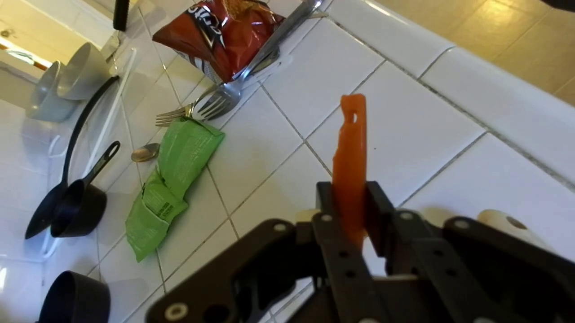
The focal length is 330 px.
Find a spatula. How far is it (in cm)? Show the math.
Location: (352, 146)
Opposite edges: (332, 171), (366, 171)
Apparent span = 366 − 332 = 34 px
Actual span ≈ 1.6 cm
Distance from the camera = focal length × actual span / apparent span = 330 × 1.6 / 34 = 15.5 cm
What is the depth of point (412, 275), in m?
0.103
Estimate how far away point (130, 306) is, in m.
0.393
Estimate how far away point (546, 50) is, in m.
1.151
